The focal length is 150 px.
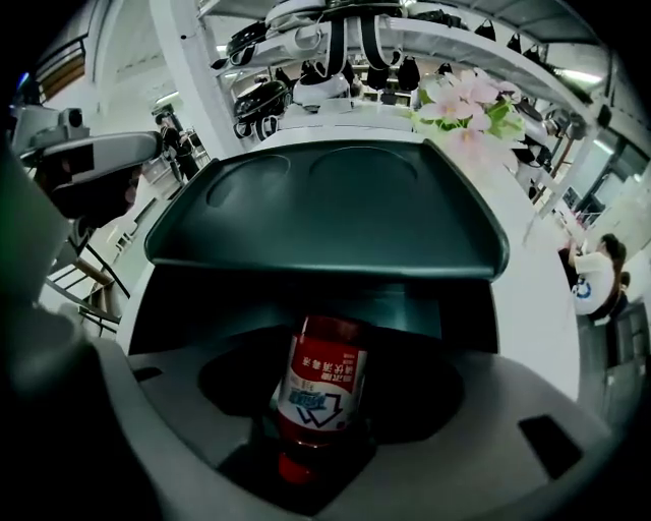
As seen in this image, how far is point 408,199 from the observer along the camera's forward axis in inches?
3.41

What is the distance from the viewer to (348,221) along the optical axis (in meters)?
0.084

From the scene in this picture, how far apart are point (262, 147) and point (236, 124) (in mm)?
666

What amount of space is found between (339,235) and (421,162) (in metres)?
0.103

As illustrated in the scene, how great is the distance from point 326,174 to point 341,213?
4.4 centimetres

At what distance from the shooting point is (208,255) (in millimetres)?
85

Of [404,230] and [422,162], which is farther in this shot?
[422,162]

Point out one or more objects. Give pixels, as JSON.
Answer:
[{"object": "small red bottle", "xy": [319, 392]}]

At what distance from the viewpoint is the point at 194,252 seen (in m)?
0.088

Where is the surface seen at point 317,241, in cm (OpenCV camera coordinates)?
(-0.6, -0.6, 7.9)

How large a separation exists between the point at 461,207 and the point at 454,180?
22mm

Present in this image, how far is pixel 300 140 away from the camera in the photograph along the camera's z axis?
13.44 inches

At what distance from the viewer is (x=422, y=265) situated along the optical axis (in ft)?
0.213

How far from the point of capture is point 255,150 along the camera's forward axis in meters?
0.357

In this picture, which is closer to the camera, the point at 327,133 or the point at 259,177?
the point at 259,177

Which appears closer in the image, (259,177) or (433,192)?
(433,192)

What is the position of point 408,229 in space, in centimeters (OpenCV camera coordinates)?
(4.2, -1.3, 7.6)

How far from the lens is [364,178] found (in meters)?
0.102
